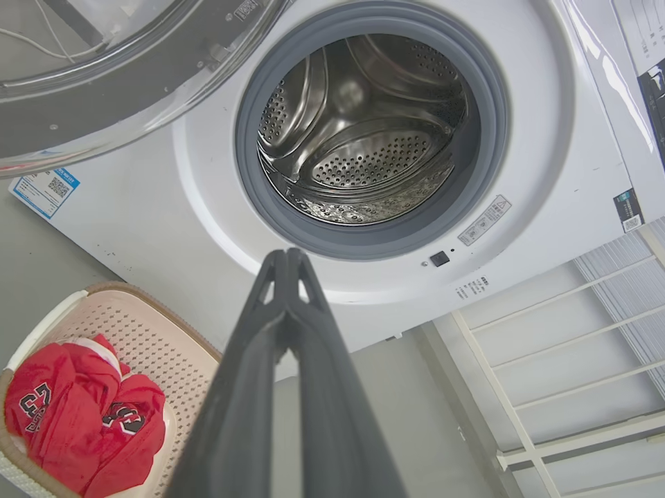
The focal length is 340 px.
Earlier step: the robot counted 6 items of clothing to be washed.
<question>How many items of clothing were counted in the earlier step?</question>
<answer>6 items</answer>
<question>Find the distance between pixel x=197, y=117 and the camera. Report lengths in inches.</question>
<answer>16.5 inches</answer>
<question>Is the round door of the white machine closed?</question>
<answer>No, the round door is open.</answer>
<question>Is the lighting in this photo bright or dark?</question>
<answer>Fairly bright</answer>
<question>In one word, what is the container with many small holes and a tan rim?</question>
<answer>Basket</answer>
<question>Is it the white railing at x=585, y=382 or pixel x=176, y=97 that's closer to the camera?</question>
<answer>pixel x=176, y=97</answer>
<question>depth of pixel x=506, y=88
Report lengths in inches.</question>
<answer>15.8 inches</answer>
